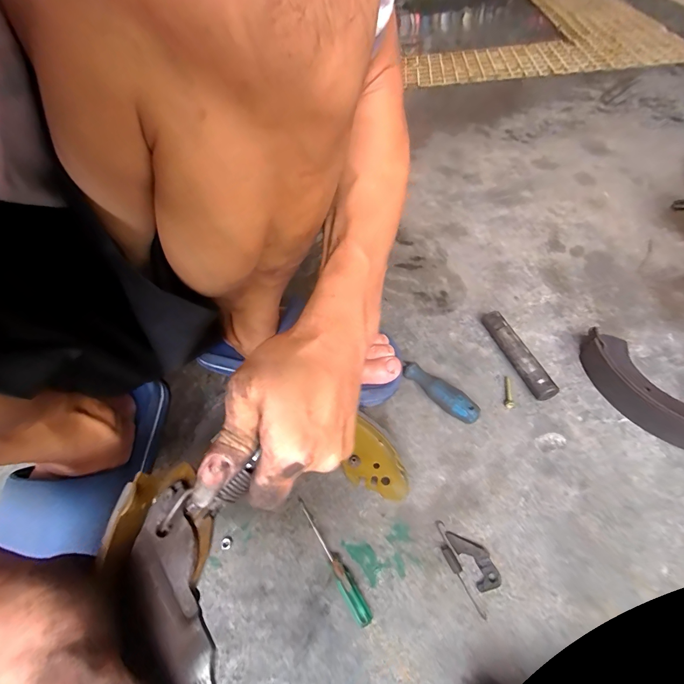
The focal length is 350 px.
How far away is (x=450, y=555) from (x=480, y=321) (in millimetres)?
287

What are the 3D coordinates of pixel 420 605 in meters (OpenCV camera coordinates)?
(0.069, 0.229, 0.305)

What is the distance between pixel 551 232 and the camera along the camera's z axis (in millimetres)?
573

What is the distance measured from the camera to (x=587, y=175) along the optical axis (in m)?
0.662

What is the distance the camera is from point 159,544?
0.641 ft

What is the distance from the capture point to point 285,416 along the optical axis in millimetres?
190

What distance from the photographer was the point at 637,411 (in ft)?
1.196

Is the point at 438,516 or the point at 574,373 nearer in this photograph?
the point at 438,516

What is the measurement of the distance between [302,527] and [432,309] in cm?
32.7

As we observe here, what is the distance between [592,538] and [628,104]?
38.89 inches

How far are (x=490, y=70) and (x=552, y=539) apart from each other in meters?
1.253

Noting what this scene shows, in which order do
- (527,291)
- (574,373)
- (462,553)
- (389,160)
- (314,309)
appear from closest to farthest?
(314,309), (389,160), (462,553), (574,373), (527,291)

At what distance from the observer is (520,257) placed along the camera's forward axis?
0.550 meters

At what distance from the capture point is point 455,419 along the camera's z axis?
0.396m

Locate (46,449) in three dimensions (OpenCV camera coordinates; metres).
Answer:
(-0.243, 0.088, 0.288)

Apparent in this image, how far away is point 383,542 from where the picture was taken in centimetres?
33.6

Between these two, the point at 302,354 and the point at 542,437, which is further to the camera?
the point at 542,437

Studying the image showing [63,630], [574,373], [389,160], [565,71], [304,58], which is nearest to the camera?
[304,58]

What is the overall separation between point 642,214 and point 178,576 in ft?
2.543

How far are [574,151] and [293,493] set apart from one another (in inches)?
32.86

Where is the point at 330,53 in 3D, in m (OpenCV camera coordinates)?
(-0.004, -0.092, 0.112)

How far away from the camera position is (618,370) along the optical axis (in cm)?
37.5

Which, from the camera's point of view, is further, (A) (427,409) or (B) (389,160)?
(A) (427,409)
